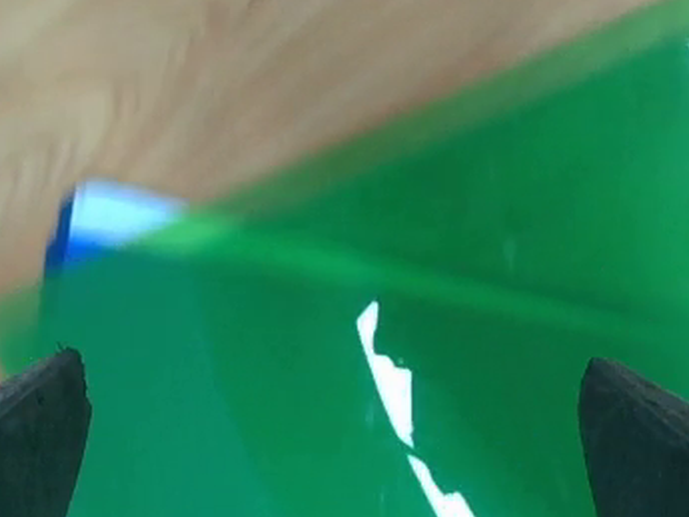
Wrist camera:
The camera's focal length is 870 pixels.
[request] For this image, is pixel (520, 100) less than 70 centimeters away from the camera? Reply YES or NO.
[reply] YES
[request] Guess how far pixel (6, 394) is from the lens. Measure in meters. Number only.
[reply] 0.116
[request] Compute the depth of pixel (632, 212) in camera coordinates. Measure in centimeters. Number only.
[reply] 29.9
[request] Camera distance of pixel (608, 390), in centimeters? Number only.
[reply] 13.4
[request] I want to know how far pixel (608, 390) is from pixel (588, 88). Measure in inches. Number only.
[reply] 7.2
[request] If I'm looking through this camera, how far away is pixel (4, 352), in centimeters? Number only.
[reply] 33.3
